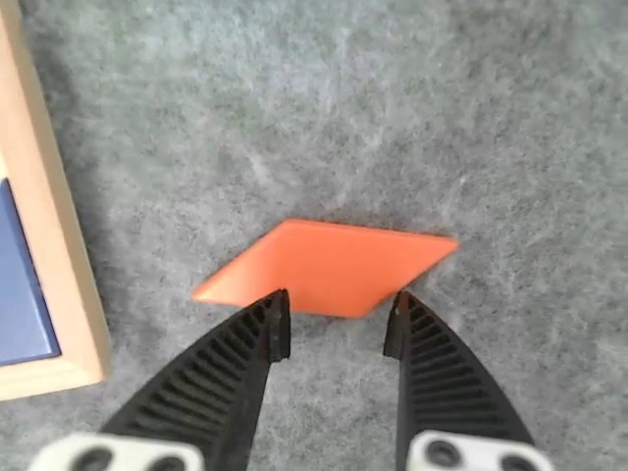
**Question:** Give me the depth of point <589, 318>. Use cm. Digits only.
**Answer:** 13.6

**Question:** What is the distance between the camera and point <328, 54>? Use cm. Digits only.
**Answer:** 12.2

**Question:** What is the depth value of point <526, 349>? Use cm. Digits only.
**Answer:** 13.7

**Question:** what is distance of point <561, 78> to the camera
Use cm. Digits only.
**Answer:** 12.5

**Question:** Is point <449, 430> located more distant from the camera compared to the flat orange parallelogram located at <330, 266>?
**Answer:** nope

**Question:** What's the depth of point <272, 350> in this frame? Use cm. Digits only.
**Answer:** 11.1

